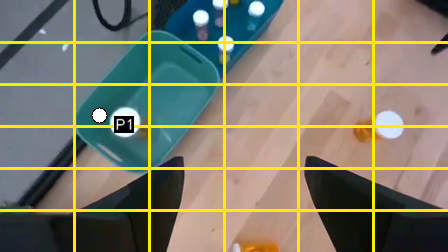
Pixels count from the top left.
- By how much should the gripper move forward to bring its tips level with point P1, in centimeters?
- 25.1 cm
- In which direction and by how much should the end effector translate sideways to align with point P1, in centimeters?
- 21.5 cm left
